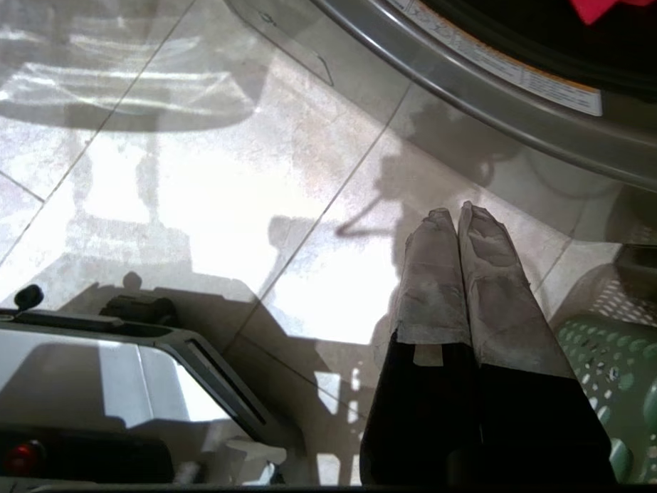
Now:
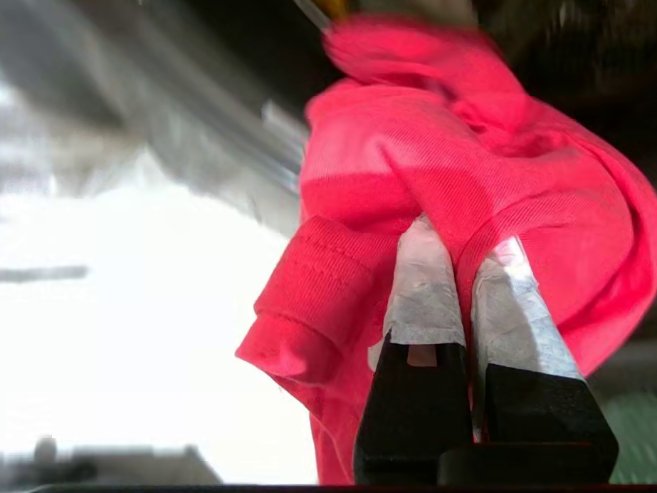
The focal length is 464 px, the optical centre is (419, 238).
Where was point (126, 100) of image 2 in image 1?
out of view
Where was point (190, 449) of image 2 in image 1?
[255, 304]
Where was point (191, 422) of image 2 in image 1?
[256, 279]
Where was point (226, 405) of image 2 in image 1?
[289, 268]
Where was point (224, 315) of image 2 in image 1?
[290, 179]
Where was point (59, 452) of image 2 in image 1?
[140, 288]
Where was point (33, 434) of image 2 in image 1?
[117, 269]
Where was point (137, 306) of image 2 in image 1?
[206, 160]
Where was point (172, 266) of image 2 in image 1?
[240, 121]
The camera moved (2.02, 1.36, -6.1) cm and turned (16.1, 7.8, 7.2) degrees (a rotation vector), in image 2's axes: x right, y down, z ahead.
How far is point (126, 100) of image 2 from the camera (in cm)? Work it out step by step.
Match in image 1: out of view, so can't triangulate
Depth by eye ≈ 50.8 cm
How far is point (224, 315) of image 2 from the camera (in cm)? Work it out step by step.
Match in image 1: (290, 179)
Lens distortion: small
Without the rotation = (290, 179) rotated by (-16.1, -7.8, -7.2) degrees = (219, 332)
Shift in y = 332 − 315 = 17 px
Pixels from centre = 332 − 238 = 94 px
Depth = (focal length × move down − pixels from centre × move ahead) ÷ shift = (464 × 1.36 − 94 × (-6.1)) ÷ 17 = (631.04 − (-573.4)) ÷ 17 = 1204.44 ÷ 17 = 70.8 cm
